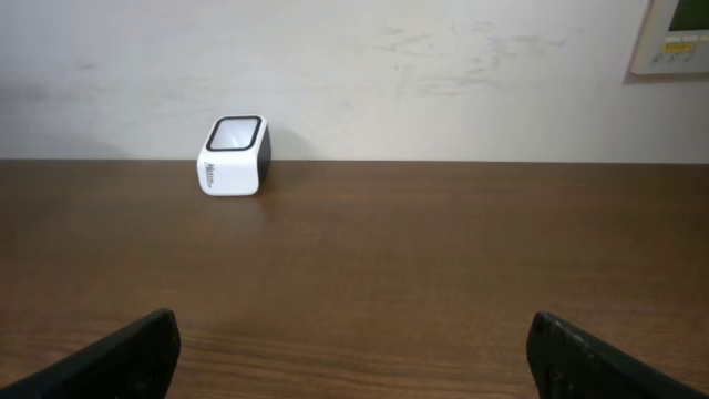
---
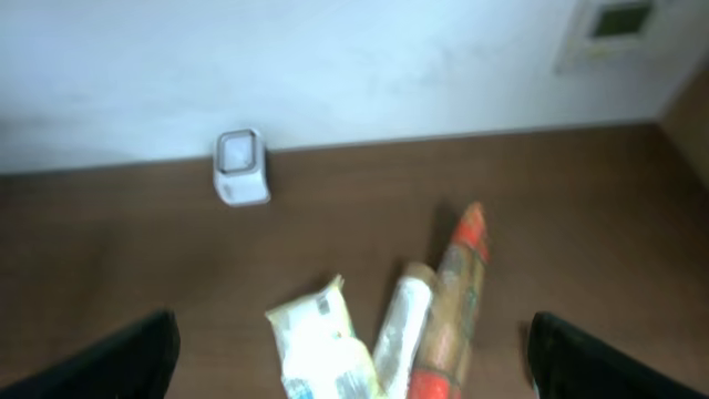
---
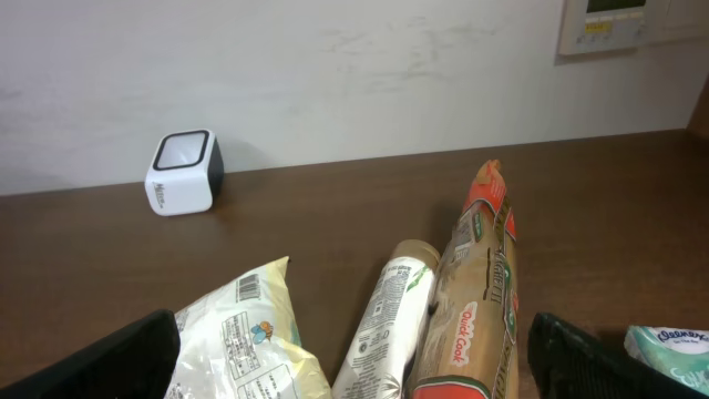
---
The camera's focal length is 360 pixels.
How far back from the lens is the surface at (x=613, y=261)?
Maybe 348 millimeters.
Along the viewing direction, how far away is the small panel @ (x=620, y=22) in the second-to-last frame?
Estimated at 545 millimeters.
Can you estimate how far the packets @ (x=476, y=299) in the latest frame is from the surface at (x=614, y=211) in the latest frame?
Somewhere around 290 millimeters.
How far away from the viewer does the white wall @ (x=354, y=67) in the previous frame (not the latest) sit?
The depth is 618 millimeters.
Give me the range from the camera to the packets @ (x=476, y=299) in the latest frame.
I'd say 241 millimeters.
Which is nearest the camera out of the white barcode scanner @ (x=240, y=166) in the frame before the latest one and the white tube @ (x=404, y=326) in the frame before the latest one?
The white tube, by the look of it.
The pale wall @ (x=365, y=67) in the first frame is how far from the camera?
It's roughly 555 millimeters from the lens.
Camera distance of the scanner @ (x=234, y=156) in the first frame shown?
It's 521 millimeters away.
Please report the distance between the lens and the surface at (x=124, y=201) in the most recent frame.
Close to 585 millimeters.
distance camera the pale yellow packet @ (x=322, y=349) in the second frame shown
It's 460 millimeters away.
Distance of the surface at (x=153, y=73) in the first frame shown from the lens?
Its depth is about 609 millimeters.
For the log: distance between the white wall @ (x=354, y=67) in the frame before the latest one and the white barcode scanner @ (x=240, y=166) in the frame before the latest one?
About 279 millimeters, straight-line.
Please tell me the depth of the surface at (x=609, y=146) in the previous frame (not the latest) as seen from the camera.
686 millimeters.
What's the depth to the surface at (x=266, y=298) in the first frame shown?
Roughly 351 millimeters from the viewpoint.
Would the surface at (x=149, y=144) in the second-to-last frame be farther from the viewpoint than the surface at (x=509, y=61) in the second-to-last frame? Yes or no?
Yes.
